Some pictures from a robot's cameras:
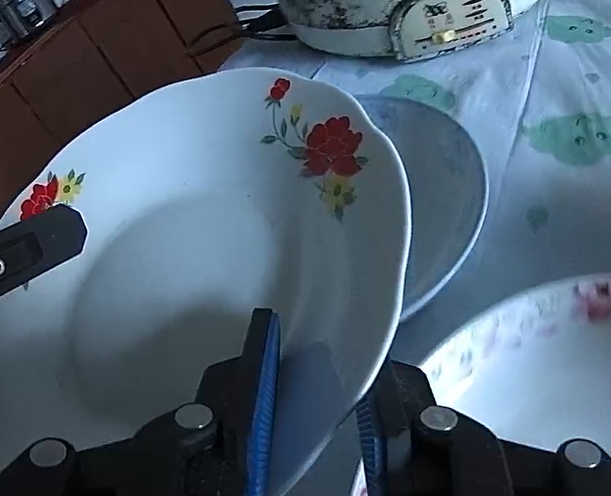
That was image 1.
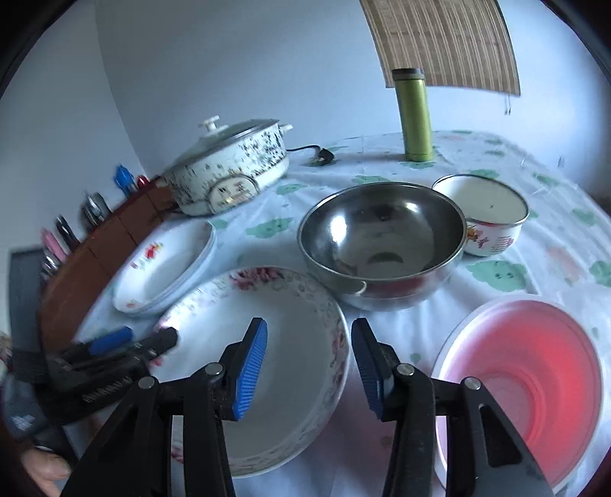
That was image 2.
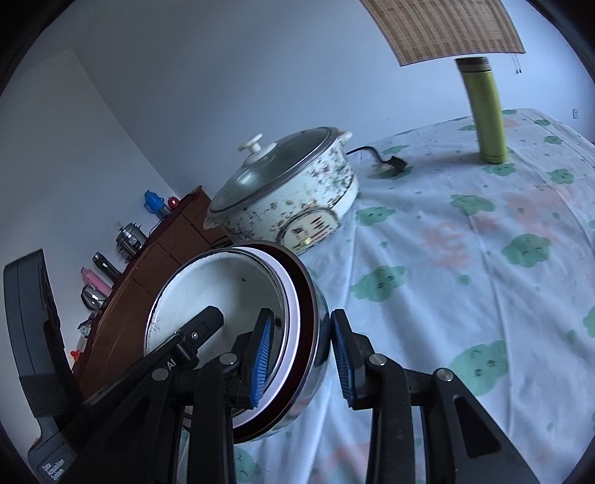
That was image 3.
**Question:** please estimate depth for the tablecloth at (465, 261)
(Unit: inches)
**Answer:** approximately 7.9 inches

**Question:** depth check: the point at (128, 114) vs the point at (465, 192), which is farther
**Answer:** the point at (128, 114)

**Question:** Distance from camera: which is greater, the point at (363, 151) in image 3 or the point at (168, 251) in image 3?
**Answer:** the point at (168, 251) in image 3

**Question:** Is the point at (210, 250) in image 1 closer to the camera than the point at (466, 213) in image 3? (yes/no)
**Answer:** yes

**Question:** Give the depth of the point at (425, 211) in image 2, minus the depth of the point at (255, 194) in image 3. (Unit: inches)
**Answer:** -4.8 inches

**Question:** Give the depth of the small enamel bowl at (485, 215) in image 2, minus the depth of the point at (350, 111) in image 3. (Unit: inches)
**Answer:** -45.5 inches

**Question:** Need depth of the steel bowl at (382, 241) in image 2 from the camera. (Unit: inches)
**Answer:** approximately 7.5 inches

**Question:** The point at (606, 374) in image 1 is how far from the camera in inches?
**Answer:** approximately 6.3 inches

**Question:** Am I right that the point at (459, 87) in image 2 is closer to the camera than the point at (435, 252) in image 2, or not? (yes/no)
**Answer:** no

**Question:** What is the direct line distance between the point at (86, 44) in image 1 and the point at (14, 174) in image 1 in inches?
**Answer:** approximately 23.9 inches

